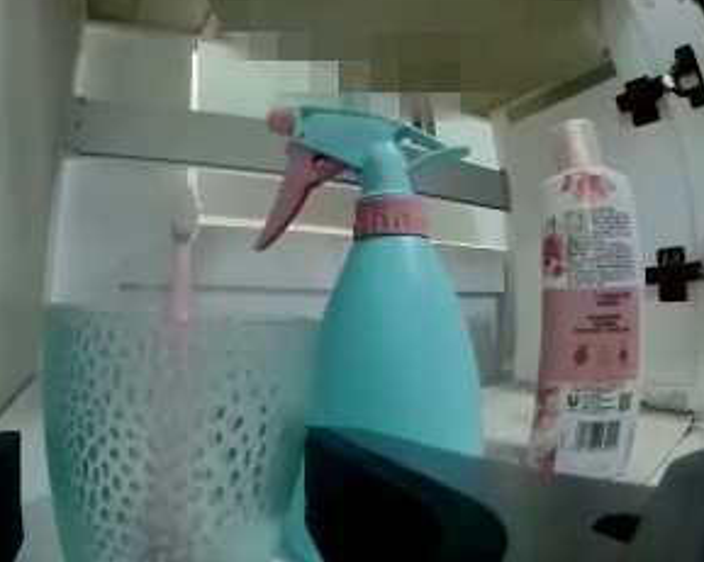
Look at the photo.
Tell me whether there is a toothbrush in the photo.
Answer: Yes, there is a pink toothbrush in view.
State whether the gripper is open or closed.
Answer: It is open.
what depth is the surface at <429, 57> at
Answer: 489 mm.
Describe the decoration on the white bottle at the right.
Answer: It is decorated with pink flowers.
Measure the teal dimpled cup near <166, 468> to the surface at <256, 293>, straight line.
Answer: 511 mm.
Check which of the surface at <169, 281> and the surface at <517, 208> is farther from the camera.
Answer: The surface at <517, 208>.
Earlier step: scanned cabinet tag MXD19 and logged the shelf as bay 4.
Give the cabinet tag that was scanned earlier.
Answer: The cabinet tag scanned earlier was MXD19.
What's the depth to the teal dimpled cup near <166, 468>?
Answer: 55 mm.
